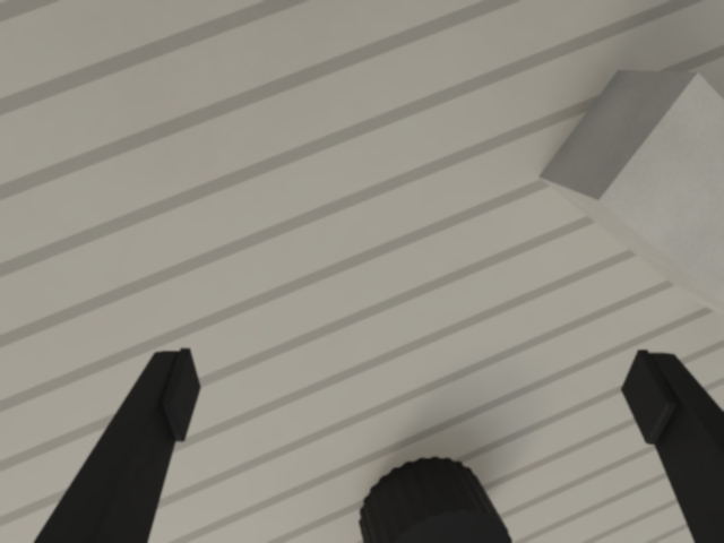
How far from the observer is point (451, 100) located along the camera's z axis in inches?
6.53

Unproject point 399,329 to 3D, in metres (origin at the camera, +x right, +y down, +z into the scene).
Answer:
(0.013, 0.020, 0.191)

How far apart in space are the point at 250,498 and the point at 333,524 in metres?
0.036

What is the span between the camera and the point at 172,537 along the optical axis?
0.201 metres

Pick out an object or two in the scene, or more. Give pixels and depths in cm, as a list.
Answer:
- cap (430, 506): 19.1 cm

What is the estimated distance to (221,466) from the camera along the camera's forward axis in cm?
19.5

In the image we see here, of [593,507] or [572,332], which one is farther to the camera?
[593,507]

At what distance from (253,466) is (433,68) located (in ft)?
0.485

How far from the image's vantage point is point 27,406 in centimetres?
17.2

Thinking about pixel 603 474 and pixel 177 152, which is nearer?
pixel 177 152

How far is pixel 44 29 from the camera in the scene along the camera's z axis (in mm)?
138

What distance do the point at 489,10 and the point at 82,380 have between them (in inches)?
6.56

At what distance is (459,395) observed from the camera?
0.677 feet

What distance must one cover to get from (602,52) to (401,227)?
83mm

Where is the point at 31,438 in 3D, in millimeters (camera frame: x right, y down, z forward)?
(-106, 53, 176)

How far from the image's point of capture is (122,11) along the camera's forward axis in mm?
140

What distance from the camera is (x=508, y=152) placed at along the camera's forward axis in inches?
6.93

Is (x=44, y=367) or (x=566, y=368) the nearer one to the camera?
(x=44, y=367)
